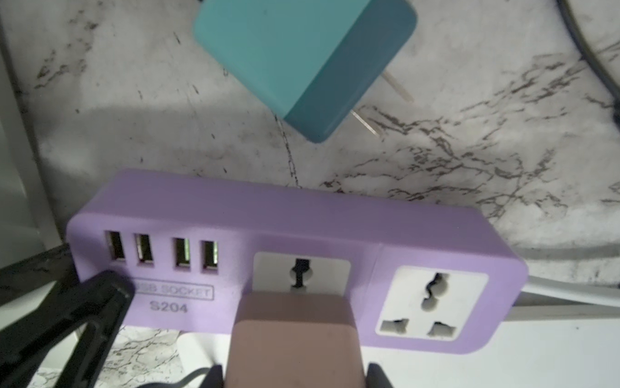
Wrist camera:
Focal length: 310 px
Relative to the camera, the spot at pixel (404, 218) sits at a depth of 11.6 cm.
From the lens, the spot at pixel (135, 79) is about 10.6 cm away.
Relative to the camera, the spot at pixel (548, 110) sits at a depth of 12.2 cm.
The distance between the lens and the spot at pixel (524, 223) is 14.2 cm.
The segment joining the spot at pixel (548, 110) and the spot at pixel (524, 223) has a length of 4.6 cm.
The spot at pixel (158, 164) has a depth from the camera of 12.1 cm.
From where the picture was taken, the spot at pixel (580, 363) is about 16.4 cm away.
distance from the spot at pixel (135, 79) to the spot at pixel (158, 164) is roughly 3.0 cm
